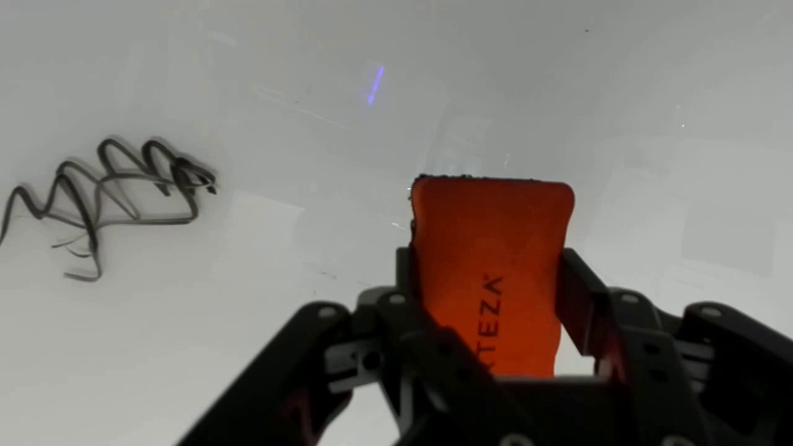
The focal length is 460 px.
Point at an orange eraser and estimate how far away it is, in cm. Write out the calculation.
Pixel: (491, 222)
Opposite edges: (415, 273), (556, 279)
Apparent size = sqrt((556 - 415)**2 + (279 - 273)**2) = 141 px
True size ~ 4.7 cm
Distance = focal length * true size / apparent size = 460 * 4.7 / 141 = 15.3 cm
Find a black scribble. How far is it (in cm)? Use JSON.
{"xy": [191, 177], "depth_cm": 27.0}
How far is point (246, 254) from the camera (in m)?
0.276
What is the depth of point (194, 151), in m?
0.270
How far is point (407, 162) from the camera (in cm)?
27.0
